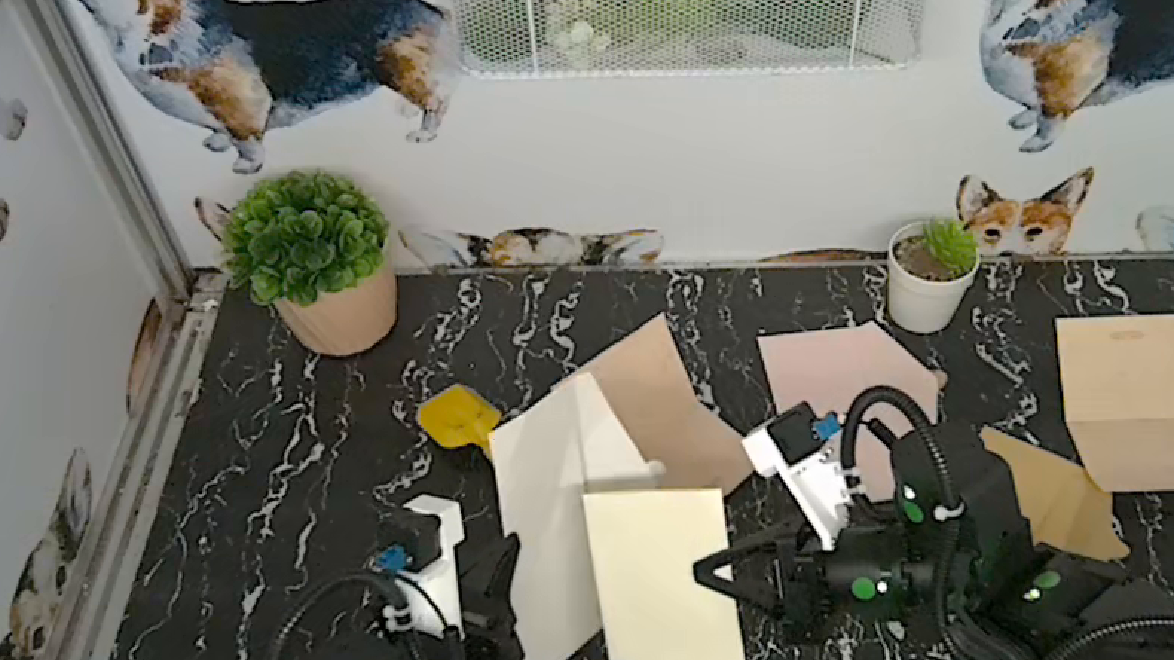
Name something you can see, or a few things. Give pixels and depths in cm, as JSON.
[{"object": "green plant in terracotta pot", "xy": [309, 247], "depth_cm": 103.6}, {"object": "small plant in white pot", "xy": [932, 262], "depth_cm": 113.1}]
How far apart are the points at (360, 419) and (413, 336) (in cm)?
11.5
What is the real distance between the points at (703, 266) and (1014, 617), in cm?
68.8
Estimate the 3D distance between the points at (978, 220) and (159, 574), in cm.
91.8
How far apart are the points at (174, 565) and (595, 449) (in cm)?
42.2
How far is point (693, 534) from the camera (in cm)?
78.6
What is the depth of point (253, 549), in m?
1.019
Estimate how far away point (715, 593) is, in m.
0.778
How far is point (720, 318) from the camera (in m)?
1.201
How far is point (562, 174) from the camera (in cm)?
120.4
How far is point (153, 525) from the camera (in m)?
1.037
